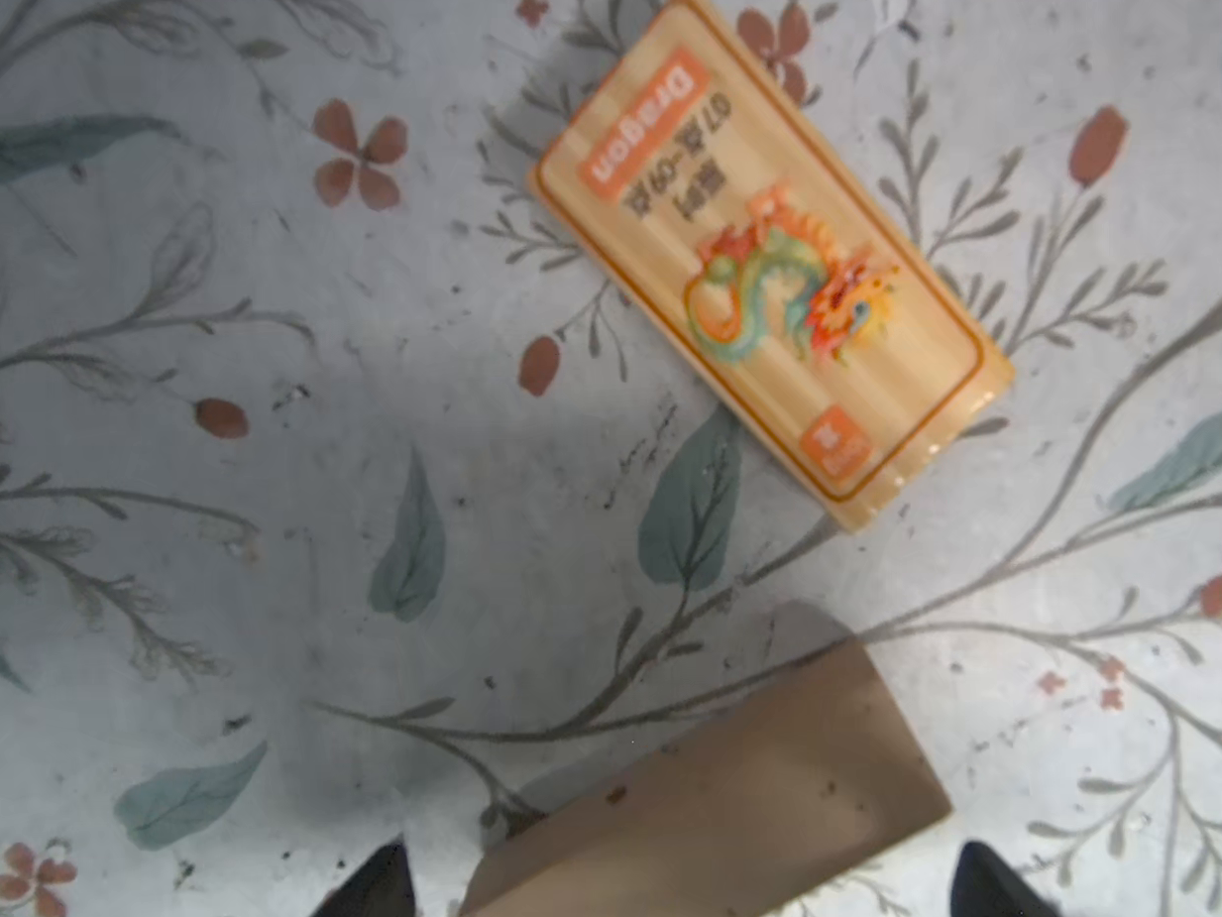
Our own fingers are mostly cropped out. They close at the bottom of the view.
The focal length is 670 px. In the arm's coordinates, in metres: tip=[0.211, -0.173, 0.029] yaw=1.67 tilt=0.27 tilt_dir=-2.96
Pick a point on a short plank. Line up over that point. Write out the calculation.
Short plank: at (708, 835)
Where the gripper would land: (675, 851)
Gap right in the picture ≈ 0.004 m
Gap up in the picture ≈ 0.003 m
Picture right, in the arm's axes = (cos(yaw), sin(yaw)) = (cos(1.67), sin(1.67)) = (-0.099, 0.995)
Picture up, in the arm's axes = (-sin(yaw), cos(yaw)) = (-0.995, -0.099)
Move = gap right × picture right + gap up × picture up = 0.004 × (-0.099, 0.995) + 0.003 × (-0.995, -0.099) = (-0.003, 0.004) m
New position = tip + move = (0.211, -0.173) + (-0.003, 0.004) = (0.208, -0.169) m
Length of the move = √((-0.003)² + 0.004²) = 0.005 m
Lined up before moving (within 0.02 m)? 0.005 < 0.02, so yes
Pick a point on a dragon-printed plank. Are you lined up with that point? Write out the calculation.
Dragon-printed plank: at (767, 257)
Where the gripper would land: (675, 851)
Gap right in the picture ≈ 0.011 m
Gap up in the picture ≈ 0.080 m
Picture right, in the arm's axes = (cos(yaw), sin(yaw)) = (cos(1.67), sin(1.67)) = (-0.099, 0.995)
Picture up, in the arm's axes = (-sin(yaw), cos(yaw)) = (-0.995, -0.099)
Move = gap right × picture right + gap up × picture up = 0.011 × (-0.099, 0.995) + 0.080 × (-0.995, -0.099) = (-0.081, 0.003) m
New position = tip + move = (0.211, -0.173) + (-0.081, 0.003) = (0.130, -0.170) m
Length of the move = √((-0.081)² + 0.003²) = 0.081 m
Lined up (within 0.02 m)? 0.081 ≥ 0.02, so no
